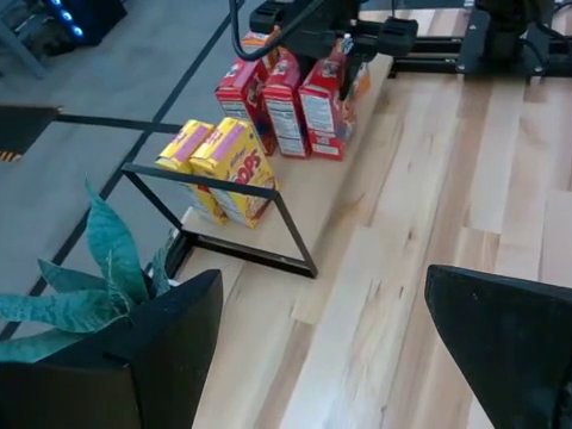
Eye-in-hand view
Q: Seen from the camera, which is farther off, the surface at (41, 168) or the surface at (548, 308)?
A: surface at (41, 168)
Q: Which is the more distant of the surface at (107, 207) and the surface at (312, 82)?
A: surface at (312, 82)
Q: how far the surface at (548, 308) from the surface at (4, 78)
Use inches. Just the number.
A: 156.8
